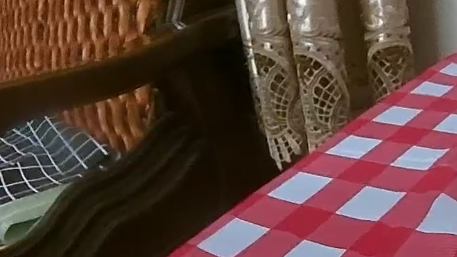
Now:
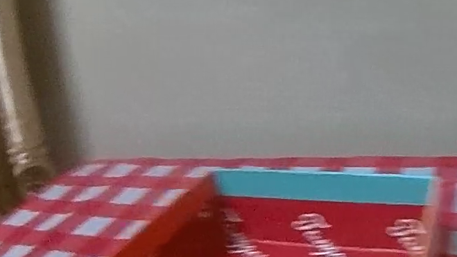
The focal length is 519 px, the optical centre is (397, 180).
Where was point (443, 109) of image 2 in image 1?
out of view
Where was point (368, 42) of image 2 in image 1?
out of view
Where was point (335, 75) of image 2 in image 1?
out of view
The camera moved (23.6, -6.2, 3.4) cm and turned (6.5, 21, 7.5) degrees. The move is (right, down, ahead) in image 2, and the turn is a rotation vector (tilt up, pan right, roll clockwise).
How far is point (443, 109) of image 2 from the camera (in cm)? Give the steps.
Match in image 1: out of view, so can't triangulate
Depth ≈ 54.8 cm
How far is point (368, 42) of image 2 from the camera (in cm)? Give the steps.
Match in image 1: out of view, so can't triangulate
Depth ≈ 53.1 cm
